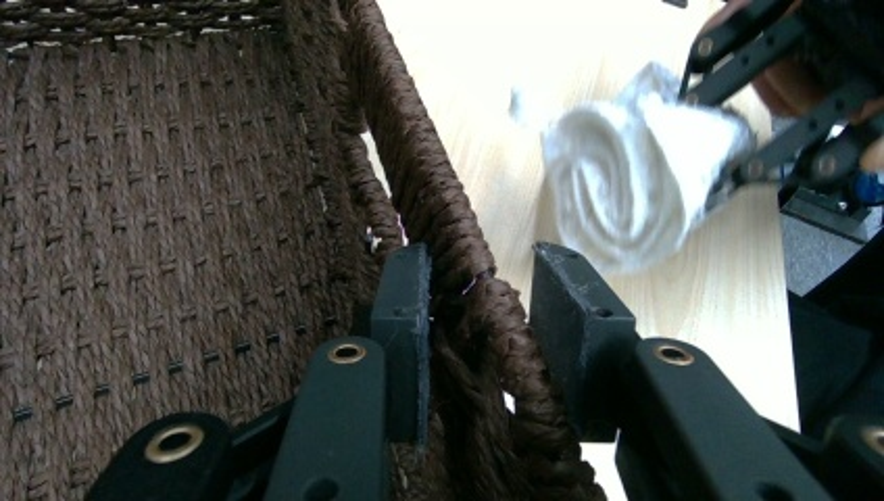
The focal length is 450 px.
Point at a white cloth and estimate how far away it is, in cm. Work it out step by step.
Position in the image: (639, 151)
Endpoints: (562, 119), (700, 220)
Size in pixels = √((700 - 562)² + (220 - 119)²) = 171 px
True size ≈ 6.4 cm
Depth = focal length · true size / size in pixels = 450 · 6.4 / 171 = 16.8 cm
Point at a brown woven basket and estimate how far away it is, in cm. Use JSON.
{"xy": [197, 205], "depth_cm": 20.9}
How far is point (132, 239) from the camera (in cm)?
19.7
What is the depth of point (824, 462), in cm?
5.7
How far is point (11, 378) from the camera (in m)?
0.167
